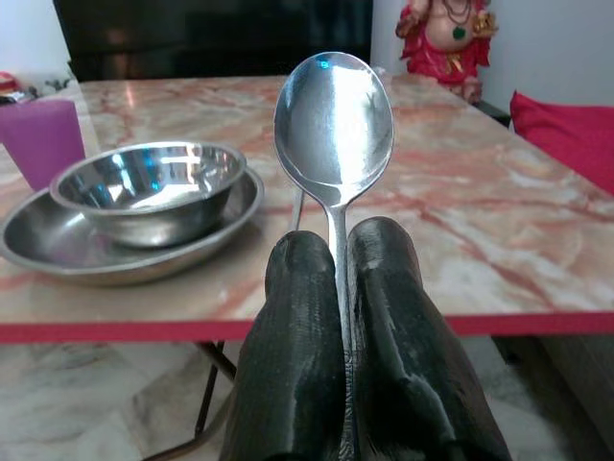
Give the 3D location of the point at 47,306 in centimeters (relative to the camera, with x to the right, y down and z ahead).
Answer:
(-16.7, 5.0, 24.5)

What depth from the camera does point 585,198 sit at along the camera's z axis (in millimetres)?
362

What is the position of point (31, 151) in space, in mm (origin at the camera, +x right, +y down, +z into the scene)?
(-257, -71, 355)

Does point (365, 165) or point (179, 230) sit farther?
point (179, 230)

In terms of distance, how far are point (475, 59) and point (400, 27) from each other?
0.283 meters

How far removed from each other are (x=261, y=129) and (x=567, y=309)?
45.4 centimetres

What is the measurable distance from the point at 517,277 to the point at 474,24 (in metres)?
1.211

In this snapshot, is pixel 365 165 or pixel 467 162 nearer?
pixel 365 165

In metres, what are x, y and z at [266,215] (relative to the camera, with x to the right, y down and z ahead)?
(-0.036, -0.011, 0.331)

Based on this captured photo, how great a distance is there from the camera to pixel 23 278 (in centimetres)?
26.9

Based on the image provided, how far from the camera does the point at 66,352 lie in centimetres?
111.0

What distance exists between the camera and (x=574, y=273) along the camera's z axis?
0.871 feet

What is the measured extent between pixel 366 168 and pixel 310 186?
1.9 centimetres

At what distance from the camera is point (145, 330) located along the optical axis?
0.785 feet

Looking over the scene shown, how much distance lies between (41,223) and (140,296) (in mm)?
116

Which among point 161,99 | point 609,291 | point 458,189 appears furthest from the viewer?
point 161,99

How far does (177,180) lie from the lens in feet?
1.099

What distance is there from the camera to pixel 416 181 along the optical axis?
0.403m

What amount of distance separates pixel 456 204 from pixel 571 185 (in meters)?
0.133

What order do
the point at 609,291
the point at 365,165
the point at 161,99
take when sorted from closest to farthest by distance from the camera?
the point at 365,165 < the point at 609,291 < the point at 161,99

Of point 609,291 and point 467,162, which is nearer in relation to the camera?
point 609,291

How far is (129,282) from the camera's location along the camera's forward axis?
25.2cm

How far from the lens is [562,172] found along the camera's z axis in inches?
16.38
